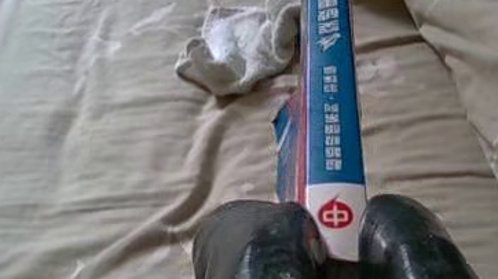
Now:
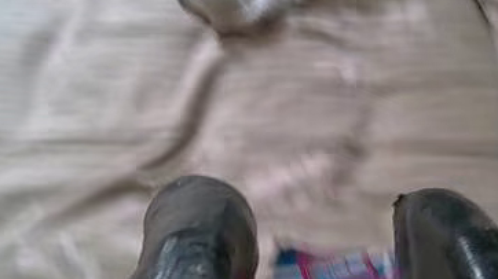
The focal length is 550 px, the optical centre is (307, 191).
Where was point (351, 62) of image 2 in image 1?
hidden
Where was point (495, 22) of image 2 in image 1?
[454, 68]
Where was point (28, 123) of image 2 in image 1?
[60, 189]
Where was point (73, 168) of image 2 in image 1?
[105, 224]
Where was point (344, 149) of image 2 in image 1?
hidden
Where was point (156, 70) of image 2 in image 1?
[166, 134]
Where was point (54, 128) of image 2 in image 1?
[83, 192]
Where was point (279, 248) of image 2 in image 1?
hidden
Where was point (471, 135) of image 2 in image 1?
[444, 163]
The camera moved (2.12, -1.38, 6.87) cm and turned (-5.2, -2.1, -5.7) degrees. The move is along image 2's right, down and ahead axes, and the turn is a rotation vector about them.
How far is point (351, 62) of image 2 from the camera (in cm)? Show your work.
In image 1: hidden, so can't triangulate
Depth by eye ~ 50.2 cm
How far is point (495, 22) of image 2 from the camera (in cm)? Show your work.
In image 1: (454, 68)
Lens distortion: small
With the camera's turn undone = (454, 68) rotated by (5.2, 2.1, 5.7) degrees = (494, 30)
Disparity in y = 30 - 22 = 8 px, too small to triangulate
Depth by eye ~ 47.4 cm
